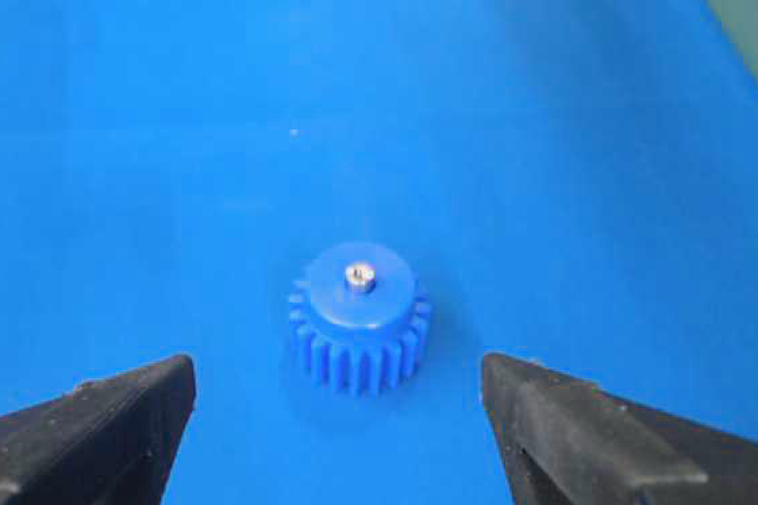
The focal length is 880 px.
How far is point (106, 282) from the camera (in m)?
0.441
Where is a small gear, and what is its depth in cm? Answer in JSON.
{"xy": [358, 309], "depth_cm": 37.9}
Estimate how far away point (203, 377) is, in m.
0.410
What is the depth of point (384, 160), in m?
0.501
